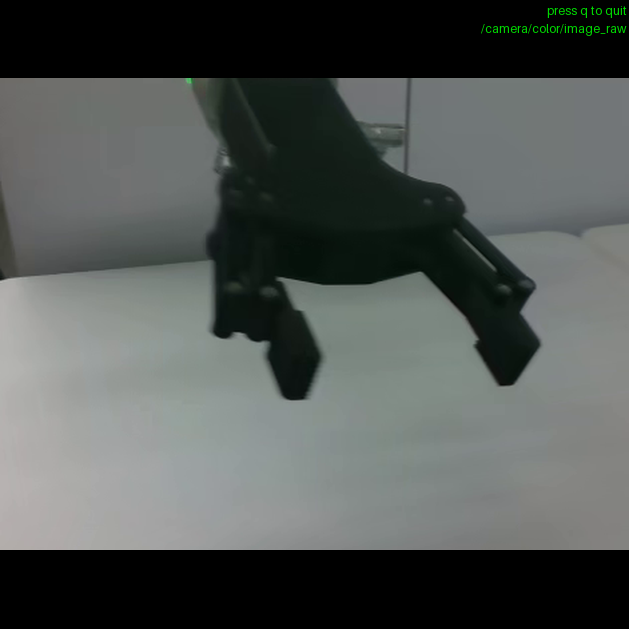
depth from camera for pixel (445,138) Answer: 85.2 centimetres
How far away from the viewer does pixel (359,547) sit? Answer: 42.7 centimetres
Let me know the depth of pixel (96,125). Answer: 78.2 centimetres
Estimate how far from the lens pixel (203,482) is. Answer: 48.5 centimetres
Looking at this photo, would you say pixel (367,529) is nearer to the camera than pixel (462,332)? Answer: yes
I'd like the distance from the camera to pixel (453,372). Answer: 59.3 centimetres
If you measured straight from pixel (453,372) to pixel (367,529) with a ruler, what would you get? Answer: 18.5 centimetres
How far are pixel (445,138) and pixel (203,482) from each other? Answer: 50.6 centimetres
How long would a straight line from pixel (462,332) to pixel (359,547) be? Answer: 26.6 centimetres
